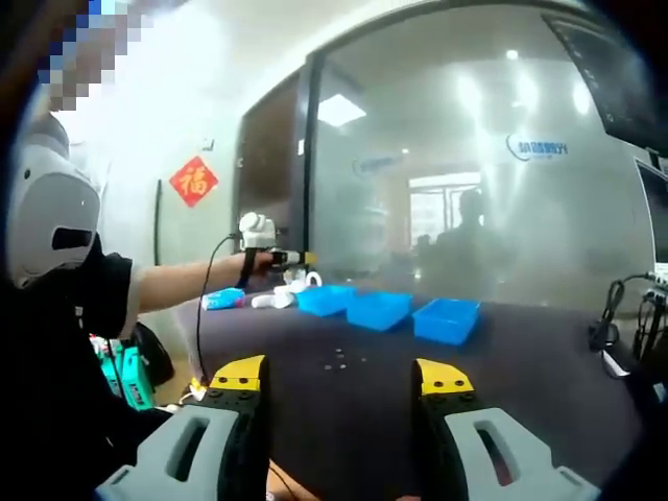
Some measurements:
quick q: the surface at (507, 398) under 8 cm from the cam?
No.

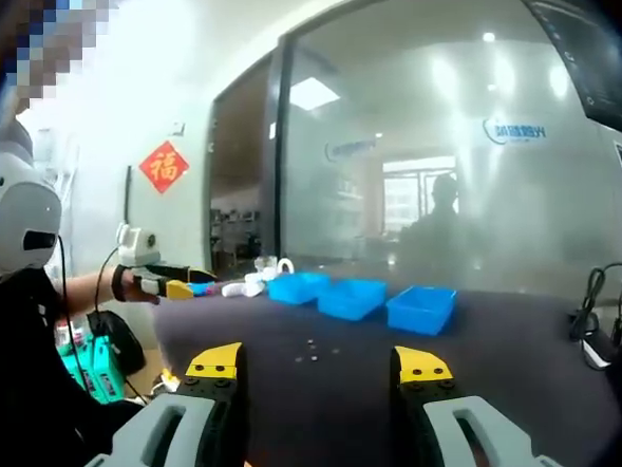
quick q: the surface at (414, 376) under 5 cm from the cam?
No.

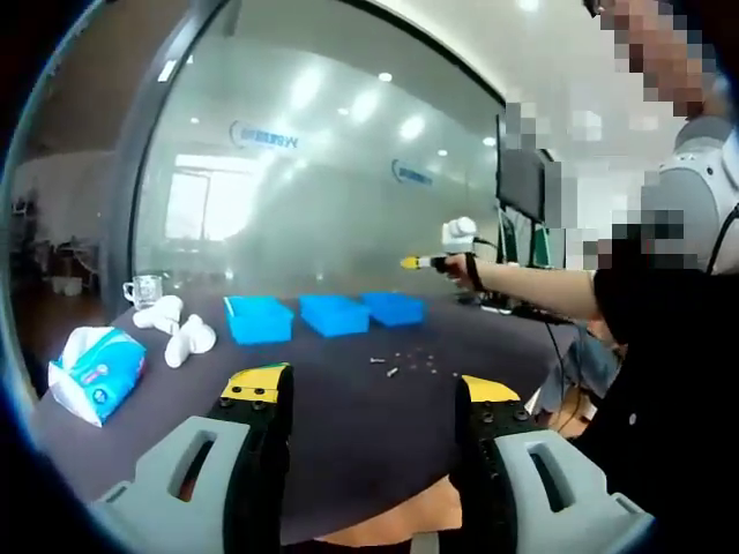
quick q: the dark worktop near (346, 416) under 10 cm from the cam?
No.

